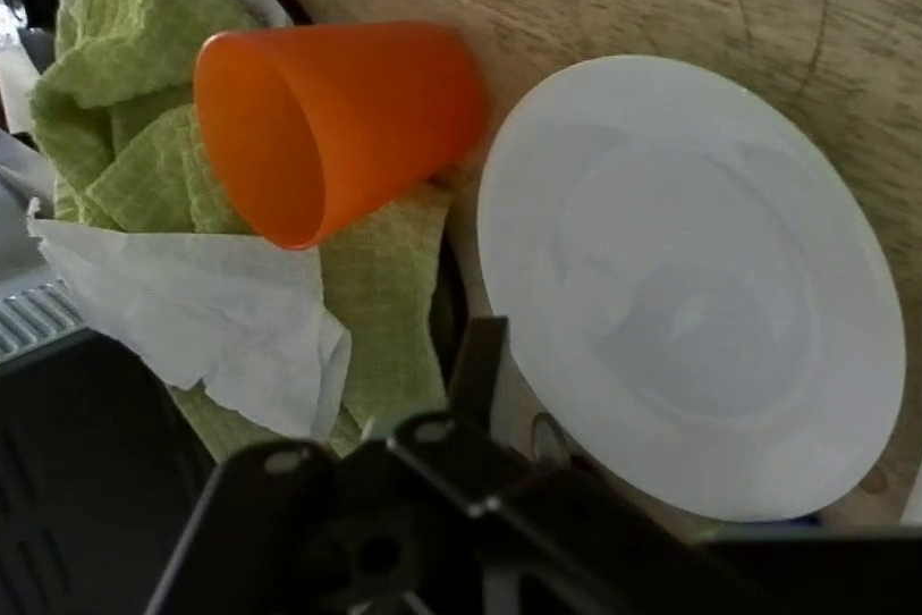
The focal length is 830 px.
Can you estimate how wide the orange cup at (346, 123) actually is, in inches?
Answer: Probably around 2.7 inches.
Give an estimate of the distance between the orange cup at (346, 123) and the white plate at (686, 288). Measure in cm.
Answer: 12.6 centimetres or so.
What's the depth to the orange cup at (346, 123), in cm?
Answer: 26.5 centimetres, roughly.
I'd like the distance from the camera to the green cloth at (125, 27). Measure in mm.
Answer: I'd say 389 millimetres.
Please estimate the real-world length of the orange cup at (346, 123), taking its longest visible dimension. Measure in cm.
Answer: around 10.5 centimetres
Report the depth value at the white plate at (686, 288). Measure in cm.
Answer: Approximately 28.7 centimetres.
